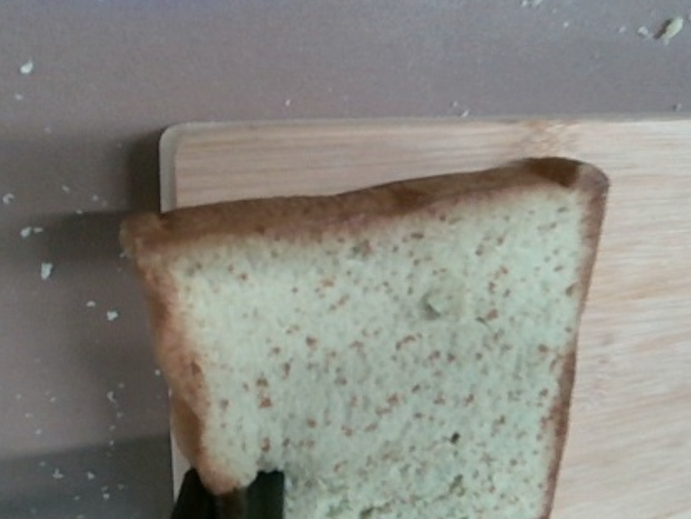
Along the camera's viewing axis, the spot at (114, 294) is 150 mm out.
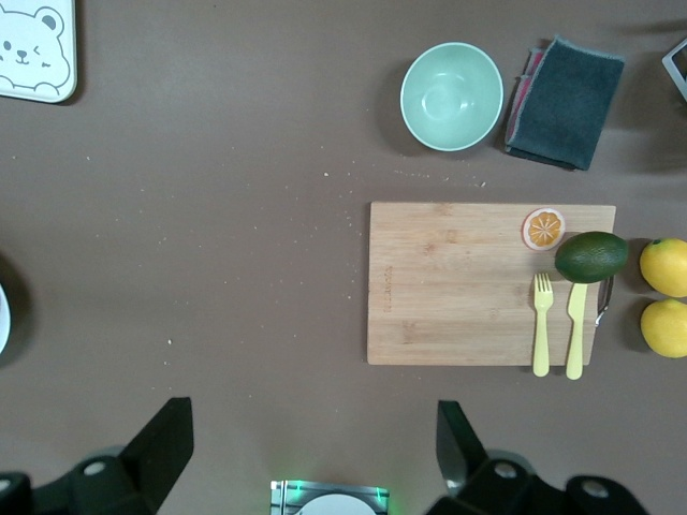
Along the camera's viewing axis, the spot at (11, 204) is 569 mm out.
